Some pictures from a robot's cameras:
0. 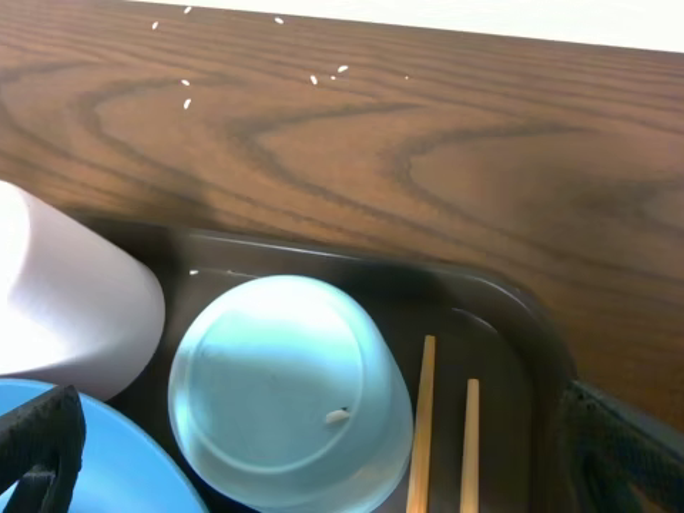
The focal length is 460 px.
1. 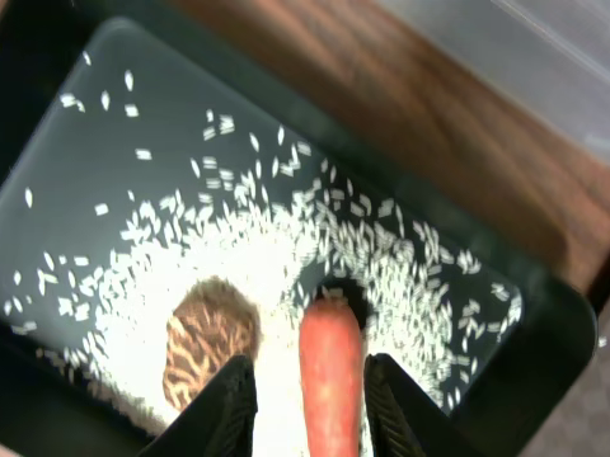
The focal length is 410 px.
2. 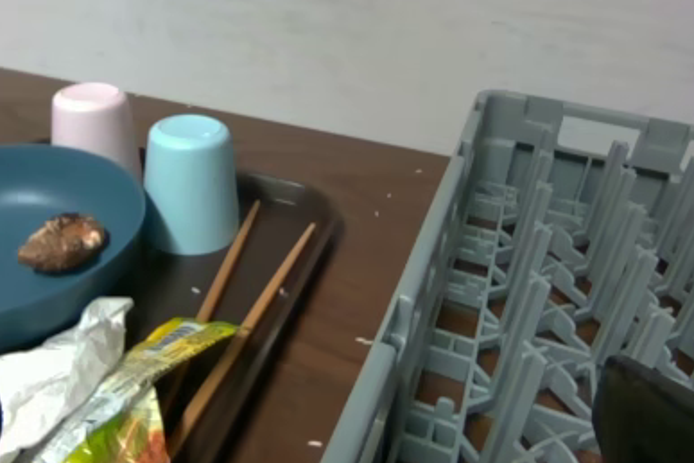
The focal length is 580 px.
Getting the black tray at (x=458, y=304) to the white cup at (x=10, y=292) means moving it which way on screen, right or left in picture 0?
left
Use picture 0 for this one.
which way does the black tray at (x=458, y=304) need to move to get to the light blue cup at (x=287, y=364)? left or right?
left
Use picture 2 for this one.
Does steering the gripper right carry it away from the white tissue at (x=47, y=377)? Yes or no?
yes
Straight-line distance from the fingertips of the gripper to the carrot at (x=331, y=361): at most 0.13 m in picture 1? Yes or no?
yes
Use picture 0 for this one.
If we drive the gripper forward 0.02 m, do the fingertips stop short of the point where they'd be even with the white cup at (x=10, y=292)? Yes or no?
yes
